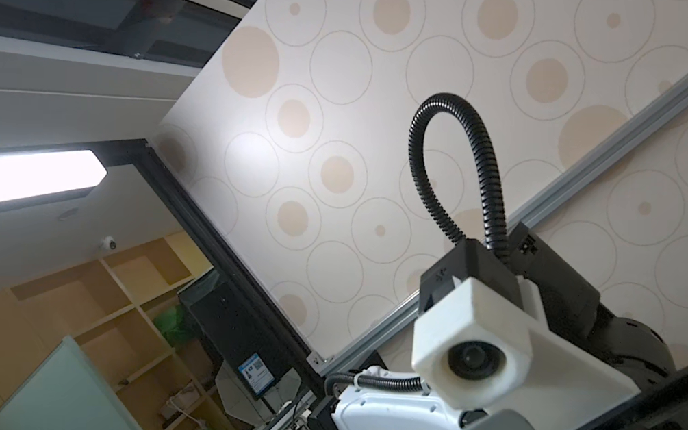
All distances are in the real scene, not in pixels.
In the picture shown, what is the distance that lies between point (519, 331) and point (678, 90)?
583 mm

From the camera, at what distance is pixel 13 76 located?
2.152 meters

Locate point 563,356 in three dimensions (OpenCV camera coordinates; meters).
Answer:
(0.078, 0.047, 0.154)

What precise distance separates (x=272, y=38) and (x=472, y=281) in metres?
0.690

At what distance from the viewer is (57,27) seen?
2545 mm

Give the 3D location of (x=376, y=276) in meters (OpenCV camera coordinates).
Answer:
(0.061, 0.095, 0.767)

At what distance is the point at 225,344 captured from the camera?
0.987 m

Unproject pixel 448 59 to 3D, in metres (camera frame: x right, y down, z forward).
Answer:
(0.159, -0.217, 0.667)

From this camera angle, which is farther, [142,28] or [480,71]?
[142,28]

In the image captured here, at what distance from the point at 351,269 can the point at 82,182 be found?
40.6cm

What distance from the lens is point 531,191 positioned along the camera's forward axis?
25.73 inches

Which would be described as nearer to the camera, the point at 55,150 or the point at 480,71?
the point at 480,71

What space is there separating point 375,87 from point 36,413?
2.756 meters

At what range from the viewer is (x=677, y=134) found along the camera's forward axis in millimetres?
570

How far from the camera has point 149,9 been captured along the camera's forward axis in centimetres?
258.8

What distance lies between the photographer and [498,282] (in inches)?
6.24

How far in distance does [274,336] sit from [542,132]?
21.30 inches

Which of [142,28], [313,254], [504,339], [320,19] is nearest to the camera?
[504,339]

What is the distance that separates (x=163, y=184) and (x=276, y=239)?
0.694 ft

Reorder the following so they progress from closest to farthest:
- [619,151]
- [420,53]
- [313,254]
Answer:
[619,151] < [420,53] < [313,254]

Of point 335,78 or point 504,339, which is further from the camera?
point 335,78

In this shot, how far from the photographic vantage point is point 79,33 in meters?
2.618

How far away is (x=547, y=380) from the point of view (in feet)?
0.520
